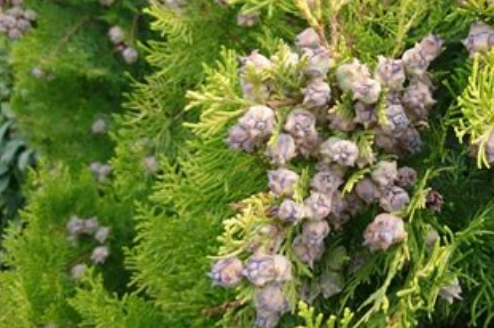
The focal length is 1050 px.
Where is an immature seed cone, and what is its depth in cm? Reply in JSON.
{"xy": [266, 269], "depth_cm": 39.4}
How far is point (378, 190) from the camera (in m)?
0.413
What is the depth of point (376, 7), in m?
0.488
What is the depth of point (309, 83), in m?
0.403
